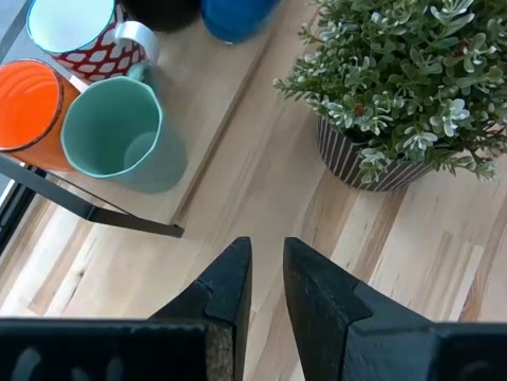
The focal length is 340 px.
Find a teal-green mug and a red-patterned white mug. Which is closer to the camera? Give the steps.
Teal-green mug: pixel (121, 143), depth ≈ 35.2 cm
Red-patterned white mug: pixel (83, 32), depth ≈ 29.2 cm
Comparison: 29.2 < 35.2
Answer: red-patterned white mug
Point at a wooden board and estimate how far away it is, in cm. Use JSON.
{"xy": [459, 242], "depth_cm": 34.6}
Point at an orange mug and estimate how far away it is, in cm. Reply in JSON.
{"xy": [24, 96], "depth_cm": 30.8}
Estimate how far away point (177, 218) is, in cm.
40.0
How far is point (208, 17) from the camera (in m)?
0.33
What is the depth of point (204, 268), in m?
0.38
